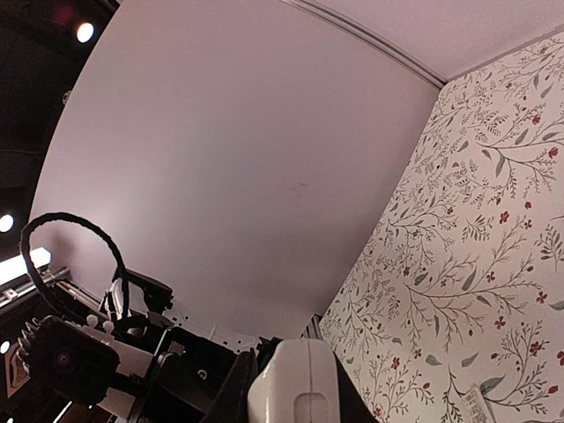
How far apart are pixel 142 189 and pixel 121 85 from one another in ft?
0.965

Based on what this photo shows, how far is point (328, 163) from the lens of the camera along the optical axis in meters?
0.740

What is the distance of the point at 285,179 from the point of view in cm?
74.1

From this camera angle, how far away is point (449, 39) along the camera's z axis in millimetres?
518

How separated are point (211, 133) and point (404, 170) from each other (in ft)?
1.663

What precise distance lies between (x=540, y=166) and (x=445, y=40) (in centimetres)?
42.0

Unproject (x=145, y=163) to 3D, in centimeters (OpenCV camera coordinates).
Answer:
(-35.7, -12.1, 71.8)

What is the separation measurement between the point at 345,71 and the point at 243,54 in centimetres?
26.6

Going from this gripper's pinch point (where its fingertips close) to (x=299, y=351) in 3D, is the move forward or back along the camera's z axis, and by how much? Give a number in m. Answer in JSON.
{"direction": "back", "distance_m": 0.033}

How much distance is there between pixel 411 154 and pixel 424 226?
0.261 meters

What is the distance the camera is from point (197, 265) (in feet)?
2.499

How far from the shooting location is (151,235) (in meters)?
0.745

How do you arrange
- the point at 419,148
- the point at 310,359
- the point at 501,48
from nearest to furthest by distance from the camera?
the point at 310,359 → the point at 501,48 → the point at 419,148

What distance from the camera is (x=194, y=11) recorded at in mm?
667

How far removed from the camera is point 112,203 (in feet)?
2.388

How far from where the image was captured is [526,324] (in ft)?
0.686

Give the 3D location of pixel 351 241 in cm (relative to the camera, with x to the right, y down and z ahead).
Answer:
(17.6, 8.0, 76.7)

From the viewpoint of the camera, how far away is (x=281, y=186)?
74.3 centimetres

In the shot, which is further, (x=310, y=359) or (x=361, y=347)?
(x=361, y=347)

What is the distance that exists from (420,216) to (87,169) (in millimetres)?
831

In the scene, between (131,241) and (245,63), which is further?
(131,241)

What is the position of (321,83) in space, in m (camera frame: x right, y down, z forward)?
(0.095, -0.321, 0.712)

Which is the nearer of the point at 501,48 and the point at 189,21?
the point at 501,48

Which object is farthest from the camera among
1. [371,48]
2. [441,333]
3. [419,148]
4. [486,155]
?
[371,48]

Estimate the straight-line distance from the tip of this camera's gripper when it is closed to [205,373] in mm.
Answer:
101

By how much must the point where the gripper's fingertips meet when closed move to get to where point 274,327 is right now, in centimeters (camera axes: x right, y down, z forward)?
(-2.6, 27.2, 69.9)

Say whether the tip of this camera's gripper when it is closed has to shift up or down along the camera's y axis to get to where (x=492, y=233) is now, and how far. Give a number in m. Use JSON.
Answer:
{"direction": "up", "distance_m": 0.023}
